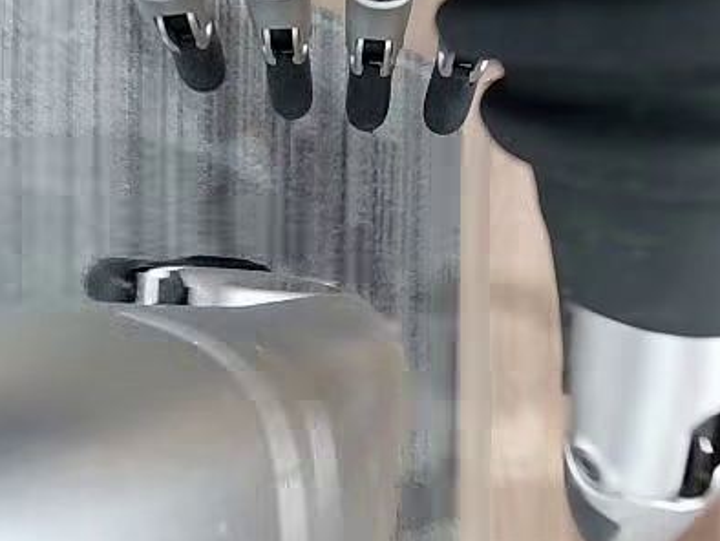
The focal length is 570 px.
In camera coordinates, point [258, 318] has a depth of 5.7 inches.
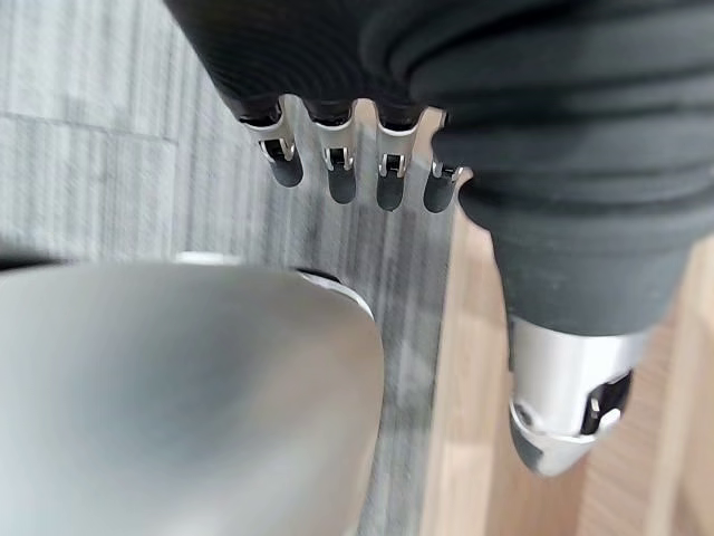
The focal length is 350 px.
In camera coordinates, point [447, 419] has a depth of 26.1 inches.
